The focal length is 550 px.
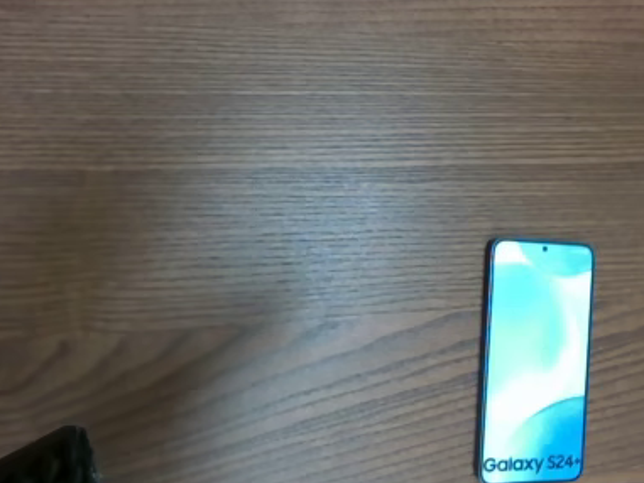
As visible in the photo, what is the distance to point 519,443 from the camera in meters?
0.34

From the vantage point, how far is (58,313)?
0.30m

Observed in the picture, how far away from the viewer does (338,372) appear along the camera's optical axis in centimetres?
32.6

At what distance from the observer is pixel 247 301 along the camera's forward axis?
0.32 m

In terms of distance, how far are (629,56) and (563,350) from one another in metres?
0.21

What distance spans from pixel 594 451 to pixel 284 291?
0.790 ft

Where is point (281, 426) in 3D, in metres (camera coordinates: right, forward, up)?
(-0.023, 0.319, -0.108)

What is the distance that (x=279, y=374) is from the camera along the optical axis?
12.59 inches

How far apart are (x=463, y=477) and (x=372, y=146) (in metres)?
0.22

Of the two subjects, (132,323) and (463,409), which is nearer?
(132,323)

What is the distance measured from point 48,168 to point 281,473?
0.697ft

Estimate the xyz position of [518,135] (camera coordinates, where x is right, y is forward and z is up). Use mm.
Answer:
(128, 353, 69)

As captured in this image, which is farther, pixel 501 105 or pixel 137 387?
pixel 501 105

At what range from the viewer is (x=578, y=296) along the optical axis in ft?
1.14

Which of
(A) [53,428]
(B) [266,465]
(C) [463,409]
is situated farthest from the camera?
(C) [463,409]

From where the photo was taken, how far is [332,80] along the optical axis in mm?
331

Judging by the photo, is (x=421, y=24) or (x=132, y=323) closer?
(x=132, y=323)

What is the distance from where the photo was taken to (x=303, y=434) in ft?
1.05

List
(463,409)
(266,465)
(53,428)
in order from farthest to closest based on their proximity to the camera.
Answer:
1. (463,409)
2. (266,465)
3. (53,428)

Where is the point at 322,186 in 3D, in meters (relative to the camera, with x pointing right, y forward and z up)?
(0.001, 0.327, 0.032)

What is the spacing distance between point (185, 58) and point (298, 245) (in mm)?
122

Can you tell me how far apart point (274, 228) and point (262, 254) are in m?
0.02

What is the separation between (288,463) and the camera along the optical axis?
12.57 inches
